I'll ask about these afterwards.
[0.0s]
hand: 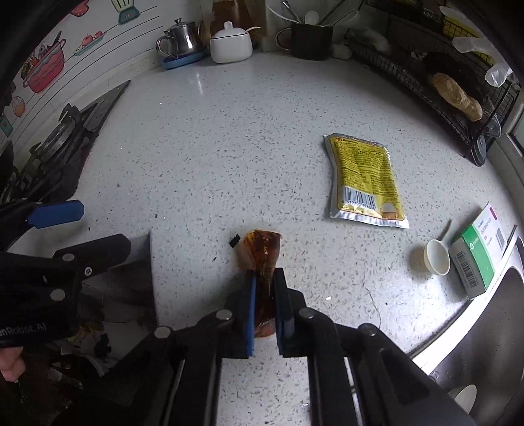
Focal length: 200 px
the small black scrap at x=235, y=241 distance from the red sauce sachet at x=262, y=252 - 3 cm
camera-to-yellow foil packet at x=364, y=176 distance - 15 cm
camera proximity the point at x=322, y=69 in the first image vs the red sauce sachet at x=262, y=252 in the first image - the red sauce sachet at x=262, y=252 in the first image
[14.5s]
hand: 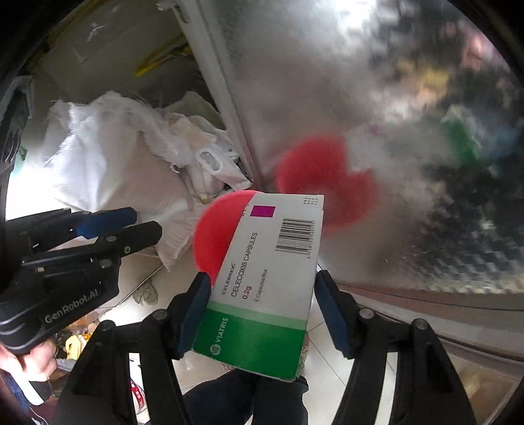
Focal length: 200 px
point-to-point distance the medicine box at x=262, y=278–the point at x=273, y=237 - 3 cm
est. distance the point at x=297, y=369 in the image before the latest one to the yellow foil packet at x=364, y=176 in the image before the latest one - 16 cm
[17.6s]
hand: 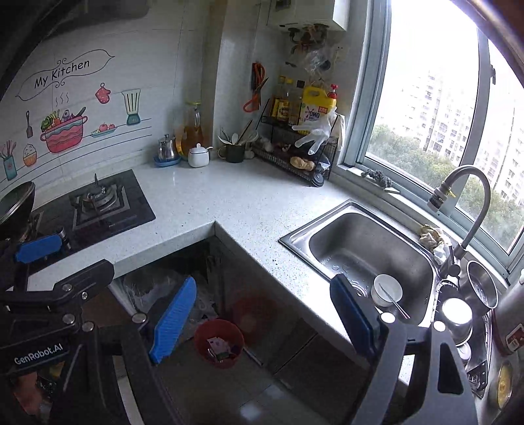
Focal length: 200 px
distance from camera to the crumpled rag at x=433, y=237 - 51 cm
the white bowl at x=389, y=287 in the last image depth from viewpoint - 56 cm
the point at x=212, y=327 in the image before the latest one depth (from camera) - 9 cm
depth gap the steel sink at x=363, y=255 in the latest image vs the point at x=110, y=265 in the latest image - 58 cm
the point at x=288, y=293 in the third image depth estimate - 38 cm
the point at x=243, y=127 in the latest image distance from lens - 88 cm
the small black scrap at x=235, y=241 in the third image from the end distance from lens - 14 cm
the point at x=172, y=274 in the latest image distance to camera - 65 cm
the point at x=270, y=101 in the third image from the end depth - 22 cm
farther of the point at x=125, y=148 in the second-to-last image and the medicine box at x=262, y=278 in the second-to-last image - the point at x=125, y=148 in the second-to-last image
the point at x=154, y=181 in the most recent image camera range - 66 cm
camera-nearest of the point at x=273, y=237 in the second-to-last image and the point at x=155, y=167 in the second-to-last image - the point at x=273, y=237 in the second-to-last image
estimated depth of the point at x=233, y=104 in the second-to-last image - 22 cm
